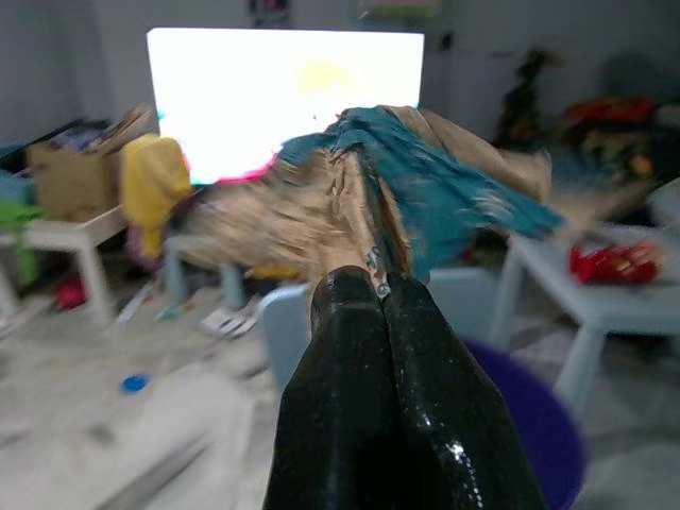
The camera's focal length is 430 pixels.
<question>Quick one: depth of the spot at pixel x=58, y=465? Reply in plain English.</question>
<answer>The spot at pixel x=58, y=465 has a depth from the camera of 102.0 centimeters.</answer>
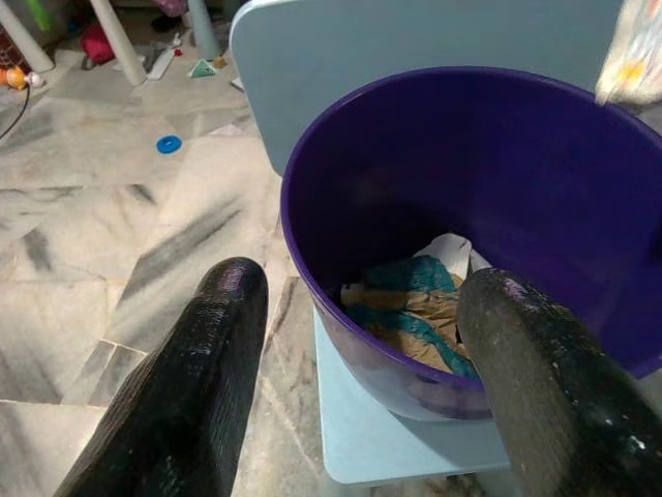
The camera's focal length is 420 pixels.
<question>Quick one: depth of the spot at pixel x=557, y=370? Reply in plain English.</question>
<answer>The spot at pixel x=557, y=370 has a depth from the camera of 6.5 centimeters.</answer>
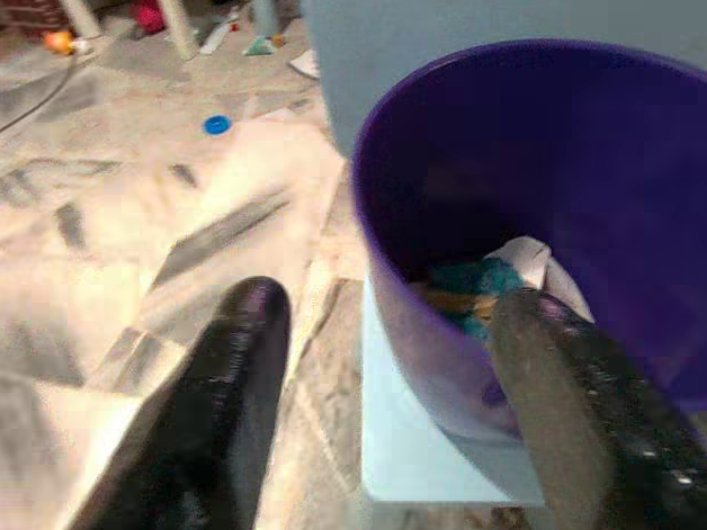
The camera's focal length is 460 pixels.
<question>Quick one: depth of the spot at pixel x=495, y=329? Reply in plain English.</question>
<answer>The spot at pixel x=495, y=329 has a depth from the camera of 10.1 centimeters.</answer>
